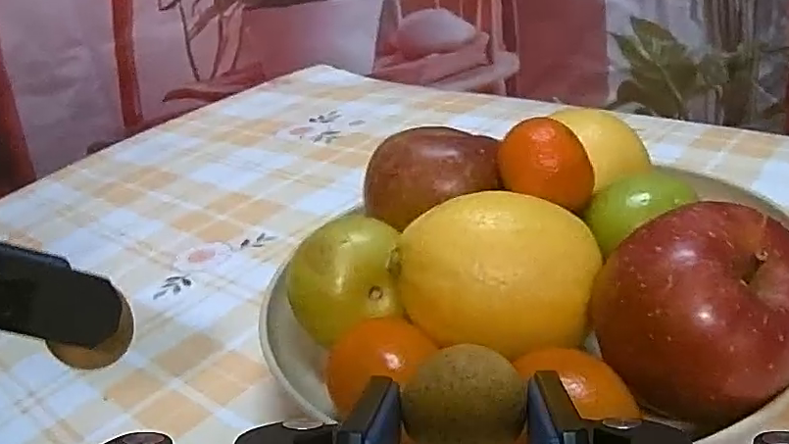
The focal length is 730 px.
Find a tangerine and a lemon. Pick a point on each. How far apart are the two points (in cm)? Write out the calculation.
Tangerine: pixel (377, 349), depth ≈ 20.1 cm
Lemon: pixel (498, 273), depth ≈ 20.8 cm
Difference in the image plane ≈ 3.9 cm
Depth difference = 20.8 - 20.1 = 0.7 cm
Distance = √(difference in the image plane² + depth difference²) = √(3.9² + 0.7²) = 4.0 cm
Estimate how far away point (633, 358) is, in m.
0.184
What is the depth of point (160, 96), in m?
0.687
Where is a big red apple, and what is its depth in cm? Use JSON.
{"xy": [708, 310], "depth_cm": 17.3}
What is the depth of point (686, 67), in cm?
87.2
